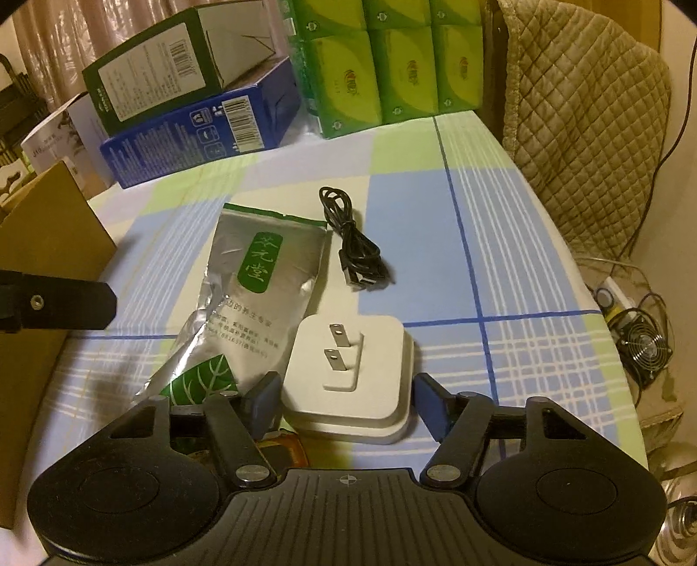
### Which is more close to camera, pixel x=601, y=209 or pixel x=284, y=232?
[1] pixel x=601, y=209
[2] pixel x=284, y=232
2

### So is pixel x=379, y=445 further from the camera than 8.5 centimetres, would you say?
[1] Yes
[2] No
1

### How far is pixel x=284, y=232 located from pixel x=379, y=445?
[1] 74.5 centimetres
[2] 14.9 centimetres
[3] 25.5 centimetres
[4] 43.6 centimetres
2

